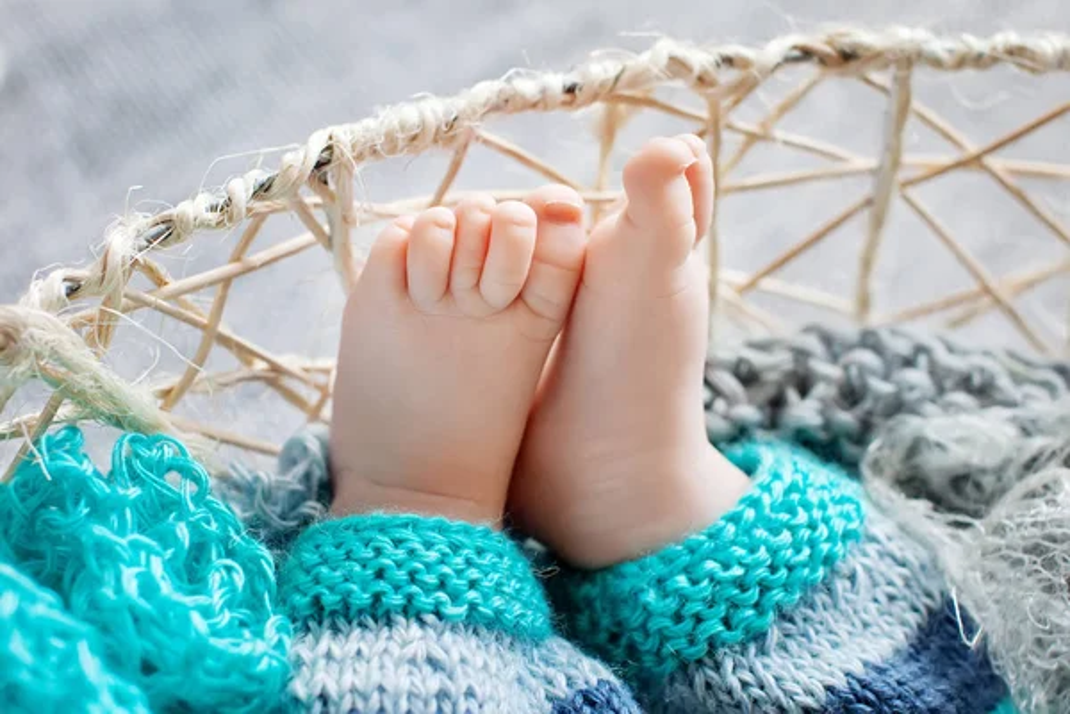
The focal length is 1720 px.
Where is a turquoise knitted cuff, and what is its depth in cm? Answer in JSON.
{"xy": [719, 568], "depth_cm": 29.3}
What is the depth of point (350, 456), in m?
0.307
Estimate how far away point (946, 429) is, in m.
0.333
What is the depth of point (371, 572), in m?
0.278
